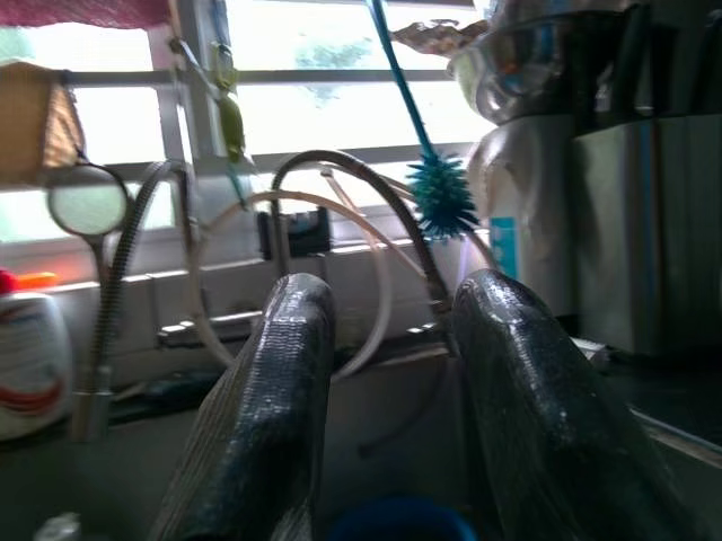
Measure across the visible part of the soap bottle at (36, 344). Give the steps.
Actual span ≈ 13.3 cm
Edge pixels: (36, 293), (36, 431)
Apparent span = 431 - 293 = 138 px
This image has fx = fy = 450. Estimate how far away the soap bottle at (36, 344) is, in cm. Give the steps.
Depth = focal length · actual span / apparent span = 450 · 13.3 / 138 = 43.4 cm
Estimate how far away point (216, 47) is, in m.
0.509
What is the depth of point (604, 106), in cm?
44.6
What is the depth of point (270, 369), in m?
0.063
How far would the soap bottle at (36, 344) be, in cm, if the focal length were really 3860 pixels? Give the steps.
Depth = focal length · actual span / apparent span = 3860 · 13.3 / 138 = 372.0 cm
